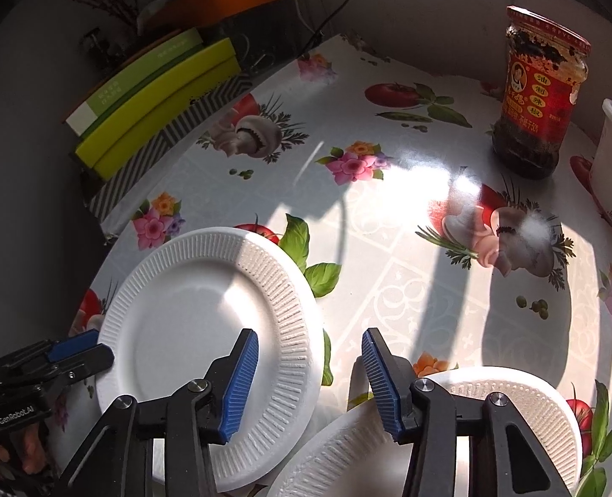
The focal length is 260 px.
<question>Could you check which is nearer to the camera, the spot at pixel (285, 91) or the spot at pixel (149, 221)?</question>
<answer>the spot at pixel (149, 221)</answer>
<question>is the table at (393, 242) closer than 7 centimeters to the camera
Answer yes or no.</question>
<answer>no</answer>
